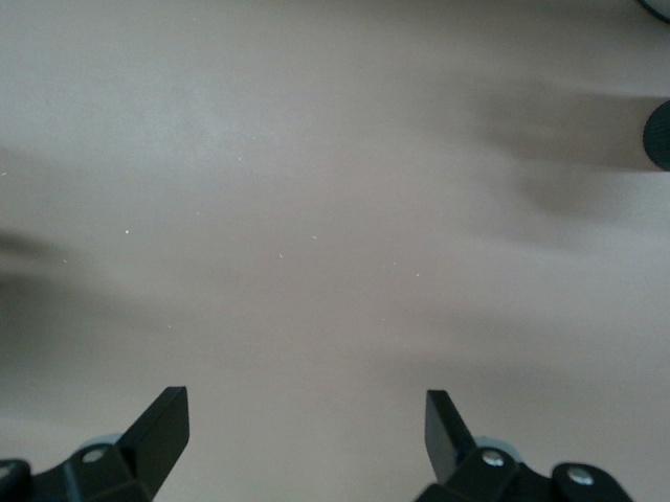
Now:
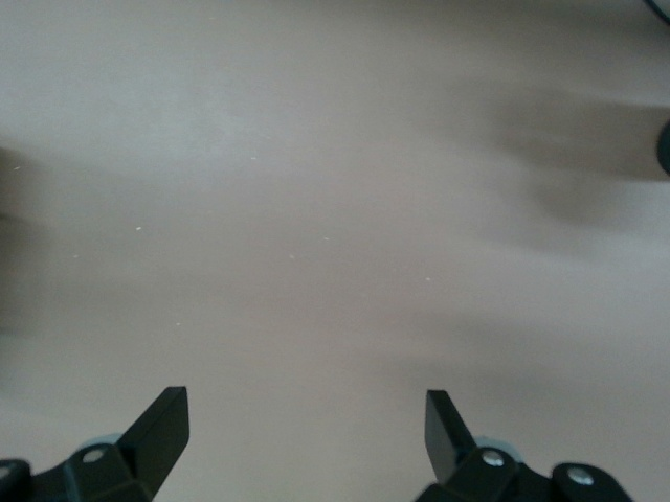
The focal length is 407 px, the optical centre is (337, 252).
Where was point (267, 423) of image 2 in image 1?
[261, 423]
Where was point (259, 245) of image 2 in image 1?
[247, 245]
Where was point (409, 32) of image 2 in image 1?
[392, 28]
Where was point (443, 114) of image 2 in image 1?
[428, 109]
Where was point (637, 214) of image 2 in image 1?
[625, 205]
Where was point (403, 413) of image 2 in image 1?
[397, 411]
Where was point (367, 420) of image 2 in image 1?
[361, 419]
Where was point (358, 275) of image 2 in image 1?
[348, 273]
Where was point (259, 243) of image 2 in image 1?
[247, 243]
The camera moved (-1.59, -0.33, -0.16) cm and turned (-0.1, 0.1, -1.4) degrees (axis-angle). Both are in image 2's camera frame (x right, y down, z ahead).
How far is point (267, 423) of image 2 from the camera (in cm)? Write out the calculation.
Same point in image 1: (261, 423)
Lens distortion: small
Without the rotation = (261, 423) rotated by (0.1, -0.1, 1.4) degrees = (256, 420)
Disparity in x = 256 - 267 = -11 px
Pixels from centre = 256 - 337 = -81 px
Depth = (focal length * move right - pixels from centre * move ahead) / disparity = (407 * (-1.59) - (-81) * (-0.16)) / (-11) = (-647.13 - 12.96) / (-11) = -660.09 / (-11) = 60.0 cm
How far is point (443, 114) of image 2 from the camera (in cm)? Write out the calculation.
Same point in image 1: (428, 109)
Lens distortion: small
Without the rotation = (428, 109) rotated by (0.1, -0.1, 1.4) degrees = (431, 111)
Disparity in x = 431 - 443 = -12 px
Pixels from centre = 431 - 337 = 94 px
Depth = (focal length * move right - pixels from centre * move ahead) / disparity = (407 * (-1.59) - 94 * (-0.16)) / (-12) = (-647.13 - (-15.04)) / (-12) = -632.09 / (-12) = 52.7 cm
